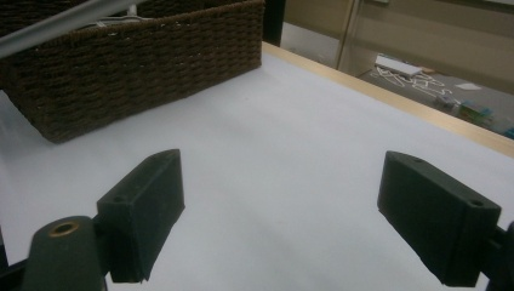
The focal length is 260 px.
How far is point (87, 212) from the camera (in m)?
0.251
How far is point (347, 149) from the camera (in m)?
0.343
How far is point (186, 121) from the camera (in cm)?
37.4
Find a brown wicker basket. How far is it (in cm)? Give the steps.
Position in the image: (104, 73)
Edges: (124, 25), (156, 105)
Size in the image = √((156 - 124)² + (105 - 25)²) = 86 px
True size ≈ 11.3 cm
Depth = focal length × true size / size in the image = 260 × 11.3 / 86 = 34.2 cm
